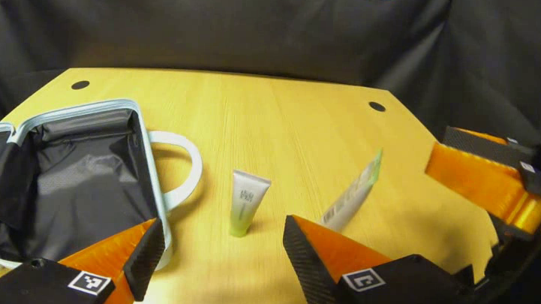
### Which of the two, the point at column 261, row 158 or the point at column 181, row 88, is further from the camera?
The point at column 181, row 88

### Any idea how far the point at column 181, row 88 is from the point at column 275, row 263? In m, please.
0.513 m

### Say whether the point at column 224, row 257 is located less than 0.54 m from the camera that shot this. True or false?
True

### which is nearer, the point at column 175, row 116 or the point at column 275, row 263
The point at column 275, row 263

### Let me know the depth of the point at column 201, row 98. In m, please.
0.541 m

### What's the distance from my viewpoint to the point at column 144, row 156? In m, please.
0.287 m

